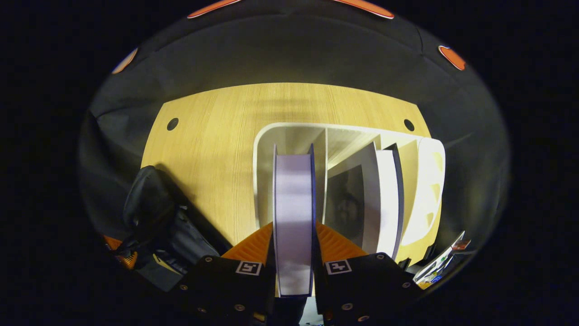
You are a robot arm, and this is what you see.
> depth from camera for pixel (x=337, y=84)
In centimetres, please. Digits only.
37.9
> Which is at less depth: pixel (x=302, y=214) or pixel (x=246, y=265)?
pixel (x=246, y=265)
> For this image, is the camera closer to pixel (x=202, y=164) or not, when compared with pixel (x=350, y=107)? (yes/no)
Yes.
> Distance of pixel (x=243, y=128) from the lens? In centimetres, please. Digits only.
37.3
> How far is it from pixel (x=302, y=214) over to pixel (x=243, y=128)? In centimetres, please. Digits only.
33.1
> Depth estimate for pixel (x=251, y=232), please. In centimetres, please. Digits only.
30.6
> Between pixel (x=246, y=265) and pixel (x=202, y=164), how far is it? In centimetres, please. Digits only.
36.0
